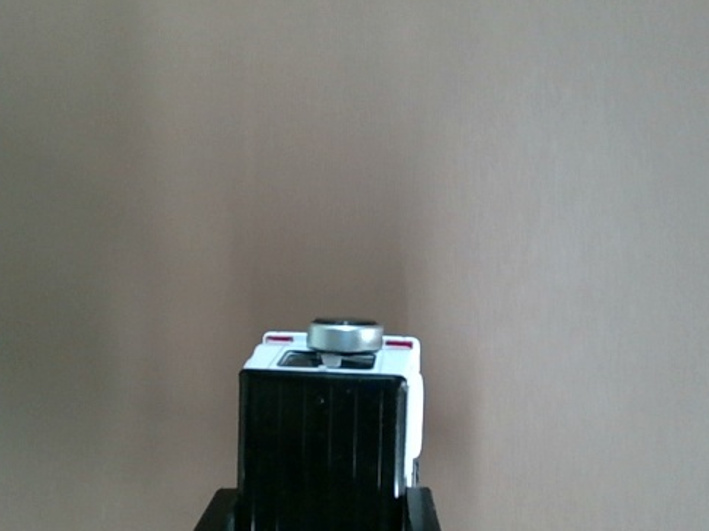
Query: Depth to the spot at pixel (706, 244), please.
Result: approximately 0.188 m
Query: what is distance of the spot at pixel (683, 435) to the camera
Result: approximately 0.188 m
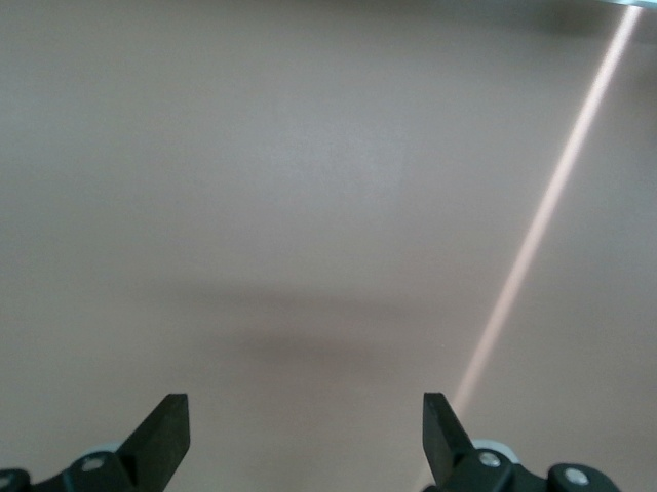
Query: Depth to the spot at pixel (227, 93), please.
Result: approximately 0.558 m
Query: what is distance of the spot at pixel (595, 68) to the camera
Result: approximately 0.570 m
